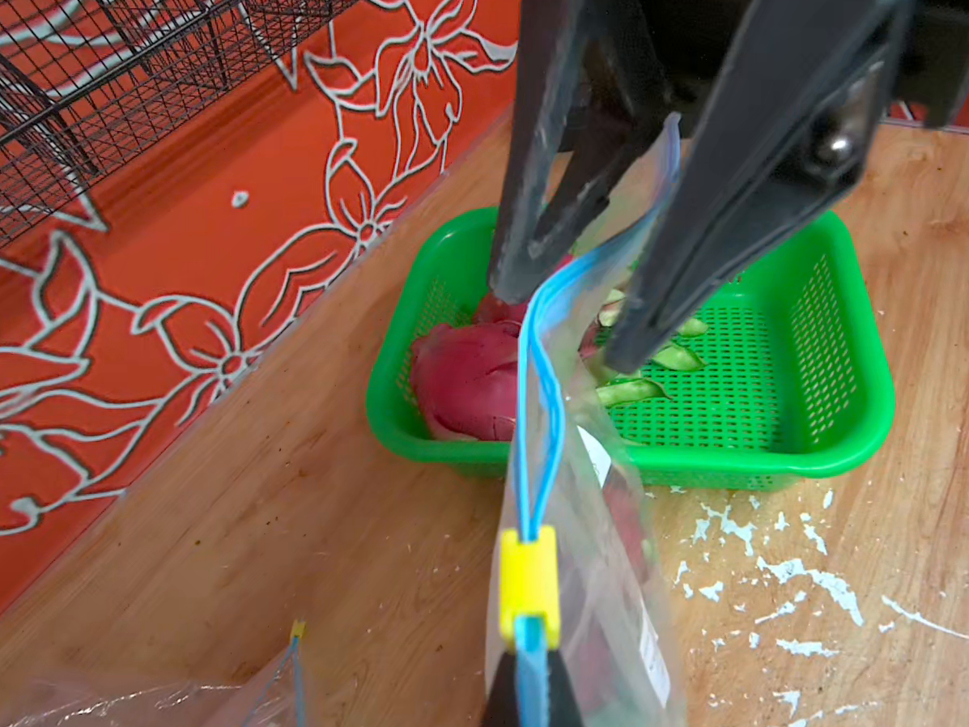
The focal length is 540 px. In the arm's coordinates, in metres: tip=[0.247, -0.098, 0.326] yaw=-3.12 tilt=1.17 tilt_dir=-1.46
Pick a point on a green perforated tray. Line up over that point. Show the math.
Green perforated tray: at (783, 412)
Going straight down, the gripper lands at: (526, 675)
Error right in the image ≈ 0.152 m
Error up in the image ≈ 0.243 m
Image right, in the arm's axes = (cos(yaw), sin(yaw)) = (cos(-3.12), sin(-3.12)) = (-1.000, -0.022)
Image up, in the arm's axes = (-sin(yaw), cos(yaw)) = (0.022, -1.000)
Move = error right × image right + error up × image up = 0.152 × (-1.000, -0.022) + 0.243 × (0.022, -1.000) = (-0.147, -0.246) m
Target = tip + move = (0.247, -0.098) + (-0.147, -0.246) = (0.100, -0.344) m
Length of the move = √((-0.147)² + (-0.246)²) = 0.287 m
Lined up to begin with (within 0.02 m)? 0.287 ≥ 0.02, so no
